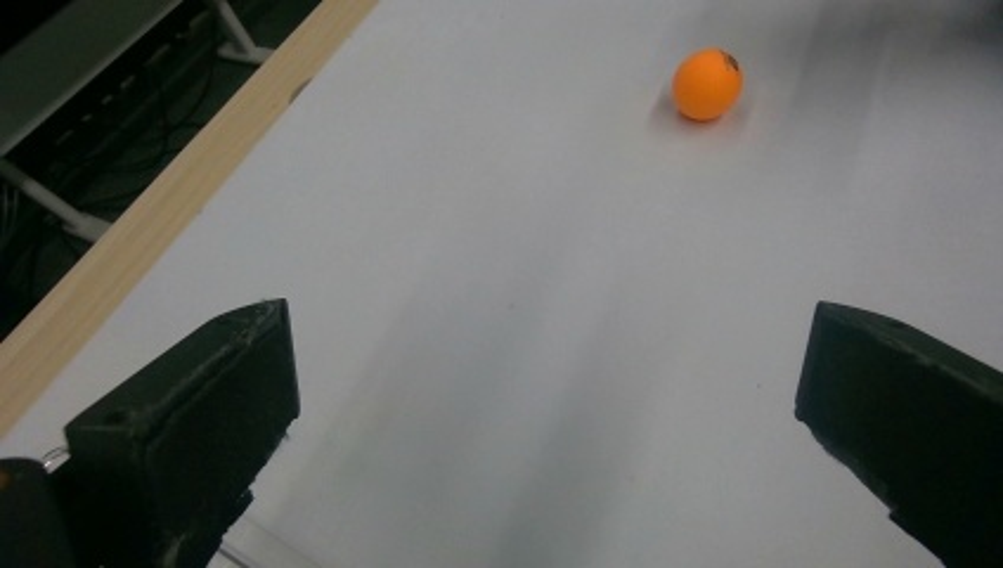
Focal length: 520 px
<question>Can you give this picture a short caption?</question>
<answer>Tabletop view between gripper jaws</answer>
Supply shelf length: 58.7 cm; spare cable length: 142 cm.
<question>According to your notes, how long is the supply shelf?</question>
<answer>58.7 cm</answer>
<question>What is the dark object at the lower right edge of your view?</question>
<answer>One of your gripper's jaws</answer>
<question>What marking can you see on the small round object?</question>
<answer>It has a dark brownish patch near its top.</answer>
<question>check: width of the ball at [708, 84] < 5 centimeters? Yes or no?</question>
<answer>Yes.</answer>
